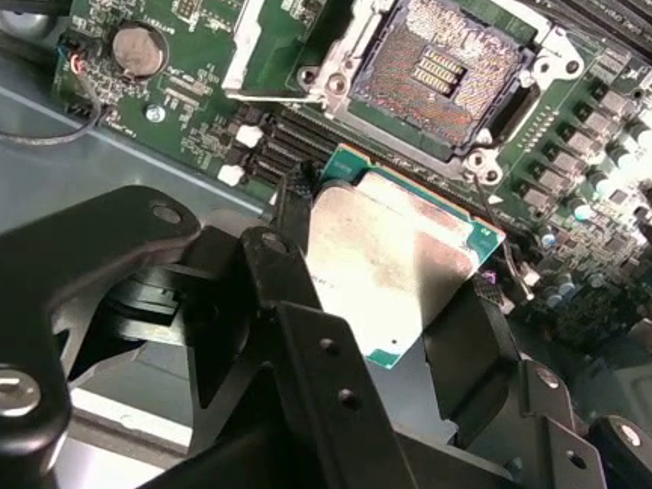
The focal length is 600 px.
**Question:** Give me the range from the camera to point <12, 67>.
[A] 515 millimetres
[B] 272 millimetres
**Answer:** B

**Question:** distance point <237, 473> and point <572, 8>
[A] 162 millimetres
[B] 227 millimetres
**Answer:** B

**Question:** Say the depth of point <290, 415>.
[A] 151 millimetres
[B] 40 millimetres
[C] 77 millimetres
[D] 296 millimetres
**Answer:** C

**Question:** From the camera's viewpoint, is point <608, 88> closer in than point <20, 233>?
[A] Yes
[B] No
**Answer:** B

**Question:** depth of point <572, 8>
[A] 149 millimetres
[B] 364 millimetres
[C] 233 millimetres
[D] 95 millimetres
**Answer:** C

